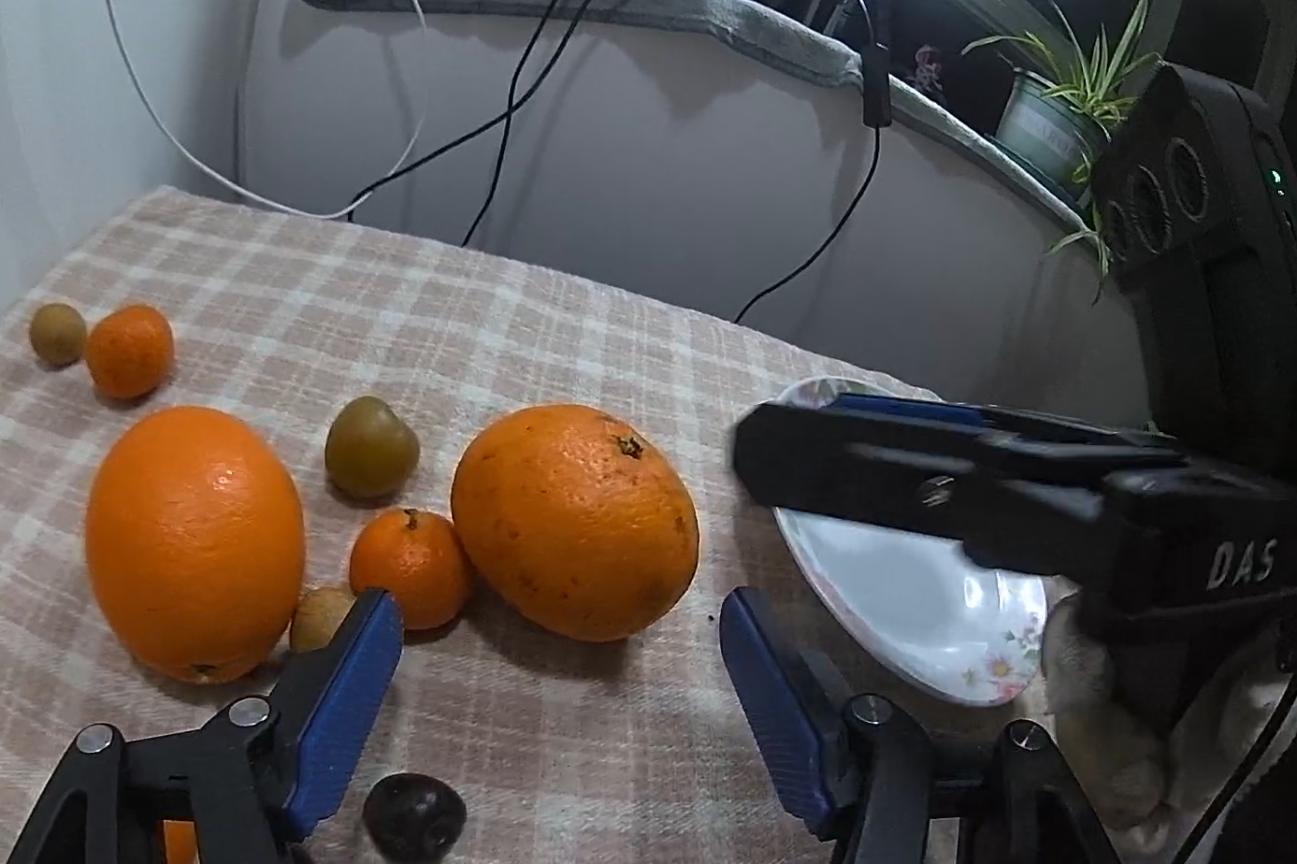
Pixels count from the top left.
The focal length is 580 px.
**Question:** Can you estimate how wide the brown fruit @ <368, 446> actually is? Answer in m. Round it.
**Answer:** 0.03

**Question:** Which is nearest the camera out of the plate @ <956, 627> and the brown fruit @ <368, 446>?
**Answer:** brown fruit

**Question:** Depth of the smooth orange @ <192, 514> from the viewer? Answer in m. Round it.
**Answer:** 0.11

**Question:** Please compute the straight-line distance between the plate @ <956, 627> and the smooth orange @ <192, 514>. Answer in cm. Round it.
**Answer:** 29

